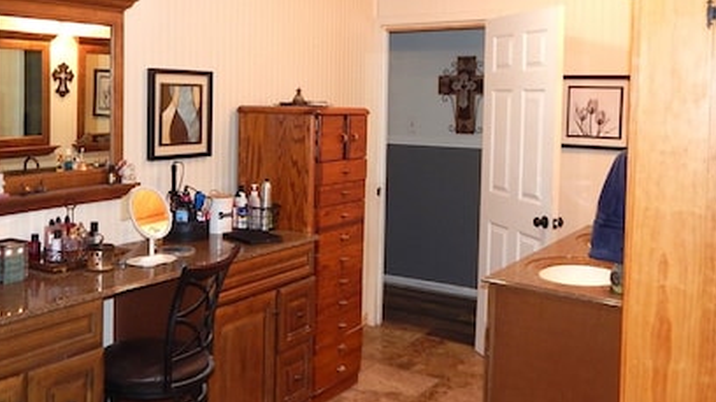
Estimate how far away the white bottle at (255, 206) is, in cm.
377.5
